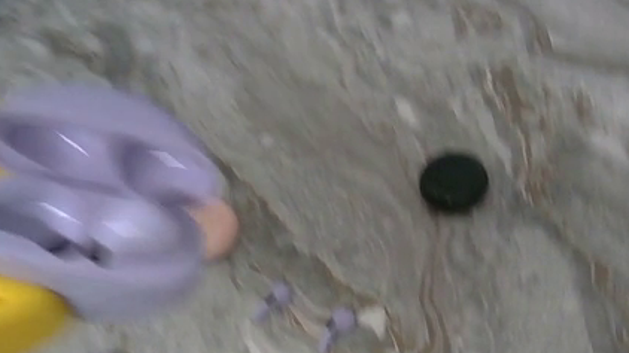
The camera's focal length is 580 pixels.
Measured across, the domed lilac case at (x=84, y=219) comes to 4 cm.
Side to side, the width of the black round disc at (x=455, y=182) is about 5 cm.
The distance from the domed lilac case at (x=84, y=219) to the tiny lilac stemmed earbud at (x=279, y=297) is 27 cm.
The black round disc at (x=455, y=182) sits 41 cm from the camera.
